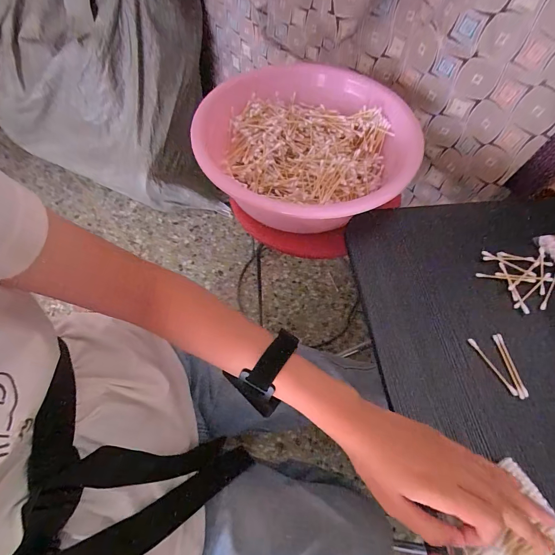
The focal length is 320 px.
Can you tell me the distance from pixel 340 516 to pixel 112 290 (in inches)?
18.40

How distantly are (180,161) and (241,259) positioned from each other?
36.1 centimetres

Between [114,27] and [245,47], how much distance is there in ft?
1.075

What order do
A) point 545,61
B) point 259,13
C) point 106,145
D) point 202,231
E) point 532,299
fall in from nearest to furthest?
point 532,299 → point 545,61 → point 259,13 → point 106,145 → point 202,231

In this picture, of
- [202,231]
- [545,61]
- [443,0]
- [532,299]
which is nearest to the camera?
[532,299]

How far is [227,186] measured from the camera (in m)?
0.421

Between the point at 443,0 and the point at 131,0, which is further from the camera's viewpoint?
the point at 131,0

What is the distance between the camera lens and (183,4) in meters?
0.788

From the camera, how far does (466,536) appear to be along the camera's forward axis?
24.2cm

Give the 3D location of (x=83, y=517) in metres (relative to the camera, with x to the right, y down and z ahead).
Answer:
(-0.163, 0.202, 0.268)

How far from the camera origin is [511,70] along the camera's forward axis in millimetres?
498

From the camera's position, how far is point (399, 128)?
1.743 feet

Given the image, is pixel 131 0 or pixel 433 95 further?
pixel 131 0

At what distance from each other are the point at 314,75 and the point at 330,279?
21.91 inches

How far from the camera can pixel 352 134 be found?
55.6 cm

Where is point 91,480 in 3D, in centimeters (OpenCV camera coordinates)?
(-16.2, 17.7, 28.0)

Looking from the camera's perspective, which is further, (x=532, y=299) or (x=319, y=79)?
(x=319, y=79)

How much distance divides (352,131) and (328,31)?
25.9 centimetres

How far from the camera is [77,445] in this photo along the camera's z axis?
28.7cm

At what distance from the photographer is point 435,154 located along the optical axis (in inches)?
26.47

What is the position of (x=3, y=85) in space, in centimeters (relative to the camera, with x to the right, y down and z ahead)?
(-73.9, -51.9, 86.5)

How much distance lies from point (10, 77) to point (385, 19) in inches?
37.20

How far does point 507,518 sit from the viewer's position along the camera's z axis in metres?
0.244
